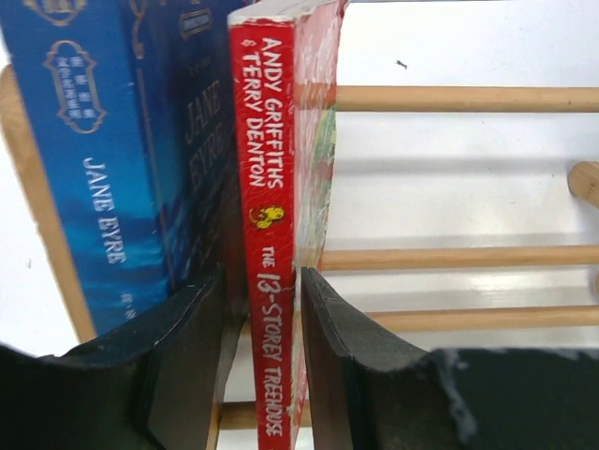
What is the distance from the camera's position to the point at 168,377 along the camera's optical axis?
0.071 meters

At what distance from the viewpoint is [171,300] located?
10.3 centimetres

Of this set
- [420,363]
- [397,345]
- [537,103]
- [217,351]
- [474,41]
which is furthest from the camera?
[474,41]

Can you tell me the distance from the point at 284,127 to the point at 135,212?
1.71 inches

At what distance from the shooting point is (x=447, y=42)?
404 mm

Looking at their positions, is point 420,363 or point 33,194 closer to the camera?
point 420,363

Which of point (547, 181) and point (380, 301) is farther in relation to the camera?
point (547, 181)

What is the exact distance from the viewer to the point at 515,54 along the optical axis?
0.407 meters

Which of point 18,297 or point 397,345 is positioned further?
point 18,297

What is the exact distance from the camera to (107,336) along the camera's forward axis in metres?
0.080

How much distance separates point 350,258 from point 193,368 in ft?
0.729

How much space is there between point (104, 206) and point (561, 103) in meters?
0.260

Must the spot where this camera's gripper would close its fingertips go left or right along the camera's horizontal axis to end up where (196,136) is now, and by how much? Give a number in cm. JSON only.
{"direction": "left", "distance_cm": 2.0}

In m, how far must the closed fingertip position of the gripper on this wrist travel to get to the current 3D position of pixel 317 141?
0.058

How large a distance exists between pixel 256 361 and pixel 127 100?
104 mm

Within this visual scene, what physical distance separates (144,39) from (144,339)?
65 millimetres

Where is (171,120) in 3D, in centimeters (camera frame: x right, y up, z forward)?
(-3.4, 2.8, 10.7)

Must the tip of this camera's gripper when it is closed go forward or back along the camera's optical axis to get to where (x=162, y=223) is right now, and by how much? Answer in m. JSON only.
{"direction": "back", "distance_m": 0.044}

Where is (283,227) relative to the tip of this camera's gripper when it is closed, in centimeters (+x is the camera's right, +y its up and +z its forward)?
(0.8, 1.8, -2.9)

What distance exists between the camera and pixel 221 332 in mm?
130

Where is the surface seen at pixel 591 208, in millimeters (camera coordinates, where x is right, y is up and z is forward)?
(260, 15, 374)

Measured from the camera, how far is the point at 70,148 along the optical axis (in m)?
0.089

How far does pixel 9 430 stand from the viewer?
33 mm

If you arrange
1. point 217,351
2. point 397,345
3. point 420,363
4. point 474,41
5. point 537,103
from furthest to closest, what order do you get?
point 474,41 > point 537,103 > point 217,351 > point 397,345 > point 420,363

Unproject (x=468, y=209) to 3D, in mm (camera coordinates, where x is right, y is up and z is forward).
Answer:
(147, 13, 362)

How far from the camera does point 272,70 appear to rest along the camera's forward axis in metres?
0.097

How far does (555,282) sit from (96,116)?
1.245 ft
